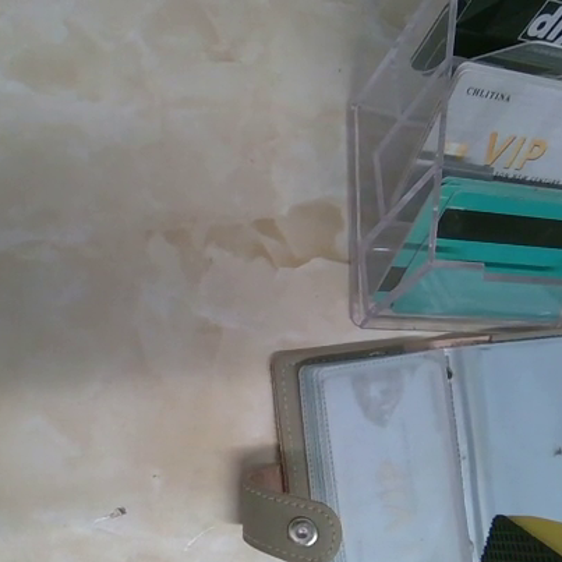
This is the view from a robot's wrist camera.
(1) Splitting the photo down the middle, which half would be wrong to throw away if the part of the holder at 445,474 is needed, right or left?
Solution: right
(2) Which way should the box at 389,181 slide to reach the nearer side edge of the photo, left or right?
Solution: right
